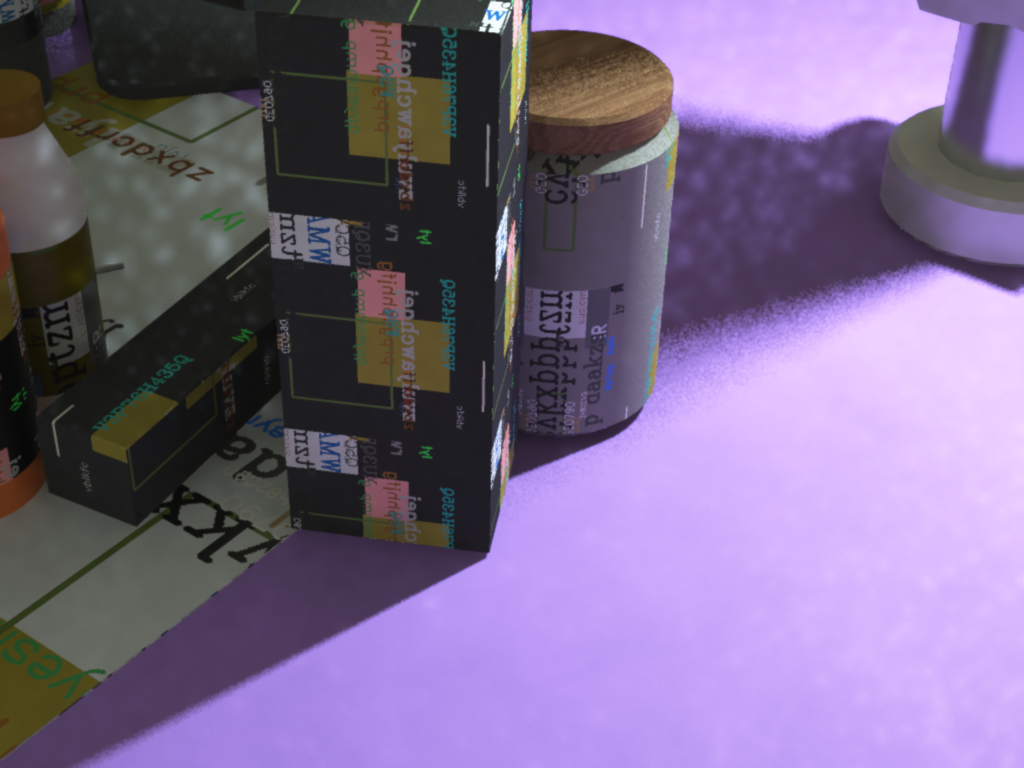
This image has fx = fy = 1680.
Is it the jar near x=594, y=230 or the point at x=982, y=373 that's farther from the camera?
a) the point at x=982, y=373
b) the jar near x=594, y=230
a) the point at x=982, y=373
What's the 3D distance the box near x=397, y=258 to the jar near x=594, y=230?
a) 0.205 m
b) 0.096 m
b) 0.096 m
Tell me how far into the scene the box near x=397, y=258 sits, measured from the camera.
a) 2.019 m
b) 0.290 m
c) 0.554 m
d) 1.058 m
c) 0.554 m
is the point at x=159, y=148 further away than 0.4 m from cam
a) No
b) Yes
b) Yes
